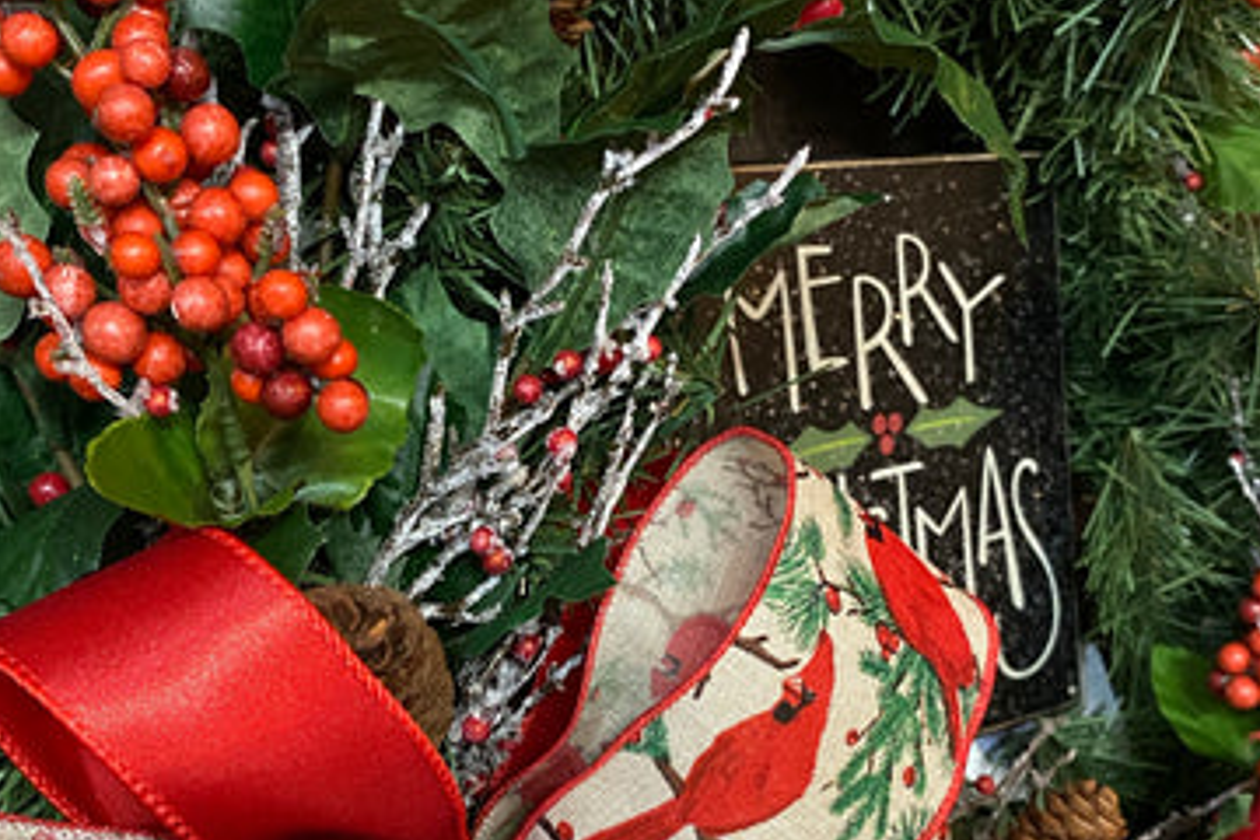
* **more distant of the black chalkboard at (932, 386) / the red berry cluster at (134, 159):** black chalkboard
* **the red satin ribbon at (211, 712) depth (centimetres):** 38
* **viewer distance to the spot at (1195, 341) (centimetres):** 60
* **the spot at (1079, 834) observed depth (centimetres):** 53
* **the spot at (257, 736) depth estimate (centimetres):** 38
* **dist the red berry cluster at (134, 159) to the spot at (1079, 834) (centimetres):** 27
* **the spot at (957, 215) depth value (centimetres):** 55
